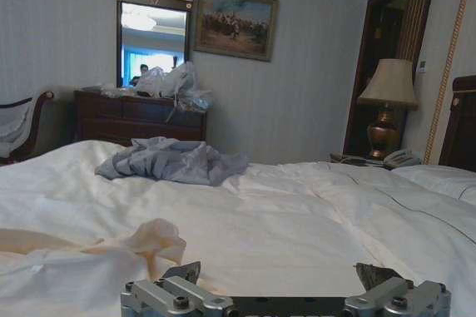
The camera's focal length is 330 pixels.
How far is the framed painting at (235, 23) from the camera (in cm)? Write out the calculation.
True size ≈ 79.8 cm
Edge pixels: (196, 18), (274, 29)
Size in pixels = sqrt((274 - 196)^2 + (29 - 18)^2) = 79 px
Distance = focal length * true size / size in pixels = 330 * 79.8 / 79 = 333.3 cm
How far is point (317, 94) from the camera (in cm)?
363.2
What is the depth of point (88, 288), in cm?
43.3
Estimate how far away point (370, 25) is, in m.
3.39
